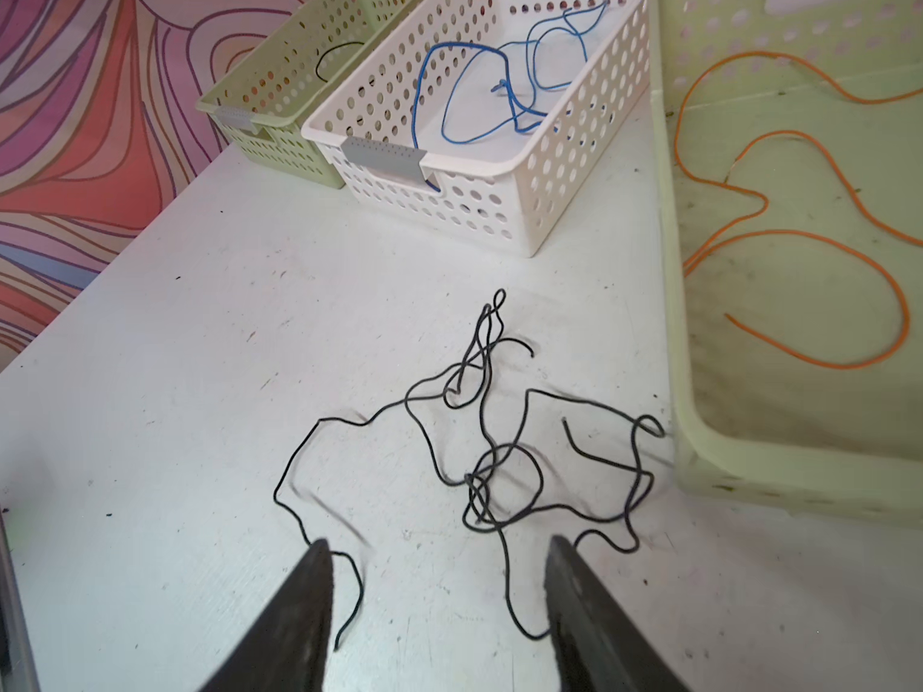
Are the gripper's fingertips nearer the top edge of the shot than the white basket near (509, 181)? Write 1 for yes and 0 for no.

0.

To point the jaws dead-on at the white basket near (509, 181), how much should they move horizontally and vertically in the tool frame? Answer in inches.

Go 1.8 inches to the right and 2.1 inches up.

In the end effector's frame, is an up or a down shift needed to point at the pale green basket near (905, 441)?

Move down.

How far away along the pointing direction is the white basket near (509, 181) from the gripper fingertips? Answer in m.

0.177 metres from the fingertips.

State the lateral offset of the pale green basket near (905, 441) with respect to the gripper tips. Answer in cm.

Best guess: 19.7 centimetres to the right.

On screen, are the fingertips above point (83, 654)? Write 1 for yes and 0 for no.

1.

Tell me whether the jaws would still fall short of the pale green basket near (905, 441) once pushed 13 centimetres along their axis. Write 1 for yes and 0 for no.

0

